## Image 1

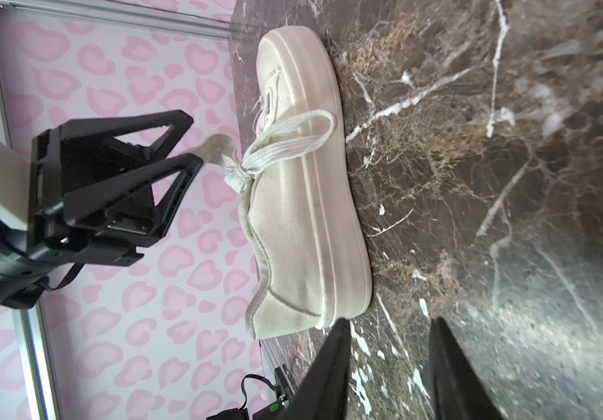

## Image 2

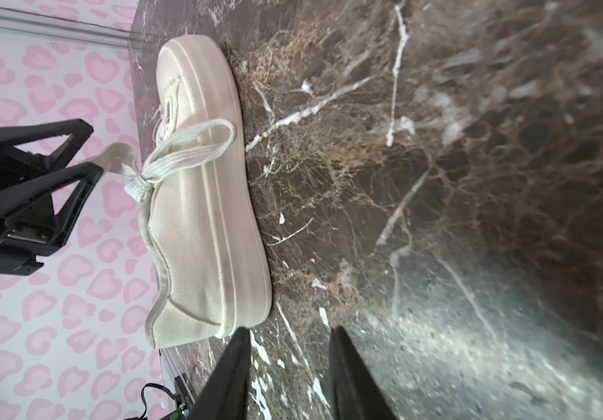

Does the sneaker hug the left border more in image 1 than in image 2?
no
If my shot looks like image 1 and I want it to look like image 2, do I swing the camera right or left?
right
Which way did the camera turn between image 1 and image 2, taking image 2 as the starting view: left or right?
left
